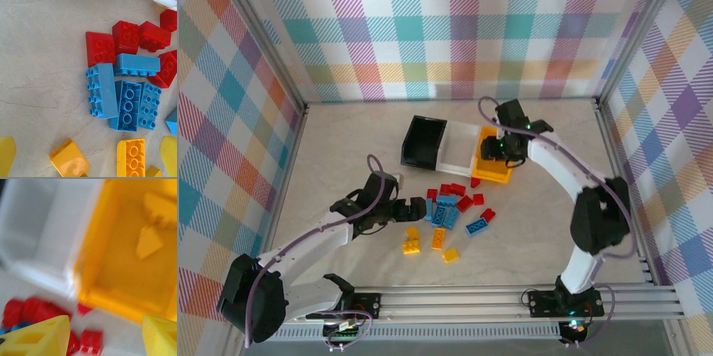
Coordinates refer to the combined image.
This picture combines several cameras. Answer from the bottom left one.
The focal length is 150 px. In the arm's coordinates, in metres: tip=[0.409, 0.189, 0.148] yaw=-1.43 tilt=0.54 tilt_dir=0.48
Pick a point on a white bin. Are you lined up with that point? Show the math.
White bin: pixel (39, 231)
Going straight down, the gripper lands at: (119, 299)
Gap right in the picture ~ -0.141 m
Gap up in the picture ~ 0.108 m
Picture right, in the arm's axes = (cos(yaw), sin(yaw)) = (cos(-1.43), sin(-1.43)) = (0.140, -0.990)
Picture up, in the arm's axes = (-sin(yaw), cos(yaw)) = (0.990, 0.140)
Move = gap right * picture right + gap up * picture up = -0.141 * (0.140, -0.990) + 0.108 * (0.990, 0.140) = (0.087, 0.155) m
Goal = tip + move = (0.409, 0.189) + (0.087, 0.155) = (0.496, 0.344) m
Length of the move = sqrt(0.087**2 + 0.155**2) = 0.178 m
Lined up (within 0.02 m)? 0.178 >= 0.02, so no
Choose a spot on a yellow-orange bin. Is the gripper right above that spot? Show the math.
Yellow-orange bin: pixel (115, 274)
Going straight down, the gripper lands at: (119, 299)
Gap right in the picture ~ -0.010 m
Gap up in the picture ~ 0.031 m
Picture right, in the arm's axes = (cos(yaw), sin(yaw)) = (cos(-1.43), sin(-1.43)) = (0.140, -0.990)
Picture up, in the arm's axes = (-sin(yaw), cos(yaw)) = (0.990, 0.140)
Move = gap right * picture right + gap up * picture up = -0.010 * (0.140, -0.990) + 0.031 * (0.990, 0.140) = (0.029, 0.014) m
Goal = tip + move = (0.409, 0.189) + (0.029, 0.014) = (0.438, 0.203) m
Length of the move = sqrt(0.029**2 + 0.014**2) = 0.032 m
Lined up (within 0.02 m)? 0.032 >= 0.02, so no
